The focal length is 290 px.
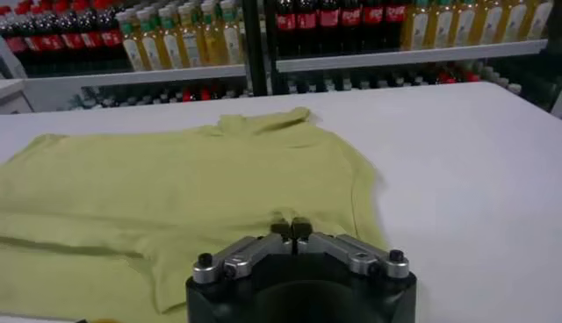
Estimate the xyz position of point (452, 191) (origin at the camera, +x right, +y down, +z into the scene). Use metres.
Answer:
(0.184, 0.029, 0.316)

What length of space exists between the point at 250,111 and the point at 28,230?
1.119 ft

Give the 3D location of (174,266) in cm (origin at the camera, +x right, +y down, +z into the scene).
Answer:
(-9.9, 9.1, 26.0)

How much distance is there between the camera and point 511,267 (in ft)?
0.781

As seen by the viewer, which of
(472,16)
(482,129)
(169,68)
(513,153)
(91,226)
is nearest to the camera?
(91,226)

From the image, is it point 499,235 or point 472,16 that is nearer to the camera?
point 499,235

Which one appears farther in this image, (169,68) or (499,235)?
(169,68)

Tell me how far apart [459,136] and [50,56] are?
52.02 inches

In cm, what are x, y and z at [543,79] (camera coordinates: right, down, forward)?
(89.1, -29.3, 99.2)

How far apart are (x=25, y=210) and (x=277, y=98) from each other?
0.405 meters

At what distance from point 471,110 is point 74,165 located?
0.614 m

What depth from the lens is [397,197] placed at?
0.316 m

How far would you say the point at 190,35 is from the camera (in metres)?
0.991

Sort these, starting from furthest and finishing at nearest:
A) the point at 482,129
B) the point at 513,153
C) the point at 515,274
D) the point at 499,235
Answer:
1. the point at 482,129
2. the point at 513,153
3. the point at 499,235
4. the point at 515,274

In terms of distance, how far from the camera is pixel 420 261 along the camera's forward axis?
0.249m

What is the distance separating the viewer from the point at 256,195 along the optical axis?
13.24 inches

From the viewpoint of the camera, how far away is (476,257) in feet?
0.814

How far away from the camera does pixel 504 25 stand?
92.4 cm

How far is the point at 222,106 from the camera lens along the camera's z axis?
548 mm

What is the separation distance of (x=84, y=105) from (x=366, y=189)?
138.9 centimetres

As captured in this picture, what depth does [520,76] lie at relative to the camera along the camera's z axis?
1077 mm

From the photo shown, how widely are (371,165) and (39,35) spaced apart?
1.250 m
